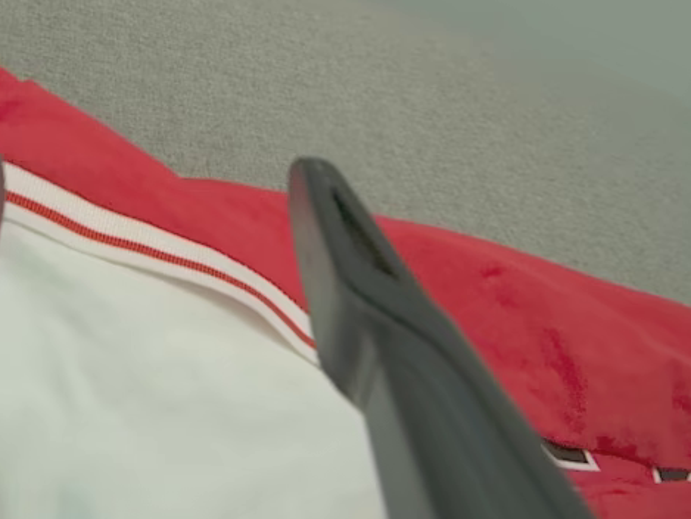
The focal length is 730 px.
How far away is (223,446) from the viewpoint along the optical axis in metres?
0.19

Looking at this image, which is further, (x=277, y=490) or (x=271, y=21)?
(x=271, y=21)

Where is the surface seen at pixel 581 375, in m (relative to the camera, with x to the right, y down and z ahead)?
(0.074, 0.036, 0.280)

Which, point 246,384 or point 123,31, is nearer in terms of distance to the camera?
point 246,384

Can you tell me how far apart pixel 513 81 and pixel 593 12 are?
20.38 inches

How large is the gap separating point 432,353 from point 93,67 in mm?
232

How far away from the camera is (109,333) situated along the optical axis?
18.3cm

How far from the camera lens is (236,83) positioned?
1.027 ft

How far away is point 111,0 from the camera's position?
0.31 meters

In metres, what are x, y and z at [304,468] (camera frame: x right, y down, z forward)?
(-0.011, 0.052, 0.197)

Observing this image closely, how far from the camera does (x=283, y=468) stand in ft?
0.64

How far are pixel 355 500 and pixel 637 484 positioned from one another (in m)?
0.12

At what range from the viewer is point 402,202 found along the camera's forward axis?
320 millimetres

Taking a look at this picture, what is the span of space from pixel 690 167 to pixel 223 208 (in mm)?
395

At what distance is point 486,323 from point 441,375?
19.8 centimetres

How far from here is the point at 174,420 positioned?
184 millimetres

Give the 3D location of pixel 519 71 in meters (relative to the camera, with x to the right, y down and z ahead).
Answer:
(0.112, -0.125, 0.512)

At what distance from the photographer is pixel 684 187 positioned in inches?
19.67

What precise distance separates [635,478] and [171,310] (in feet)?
0.58

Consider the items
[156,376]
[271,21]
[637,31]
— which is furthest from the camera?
[637,31]

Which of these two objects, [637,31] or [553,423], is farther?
[637,31]

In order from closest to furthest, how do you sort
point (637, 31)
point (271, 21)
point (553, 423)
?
point (553, 423), point (271, 21), point (637, 31)

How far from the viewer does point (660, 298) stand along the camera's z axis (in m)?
0.38
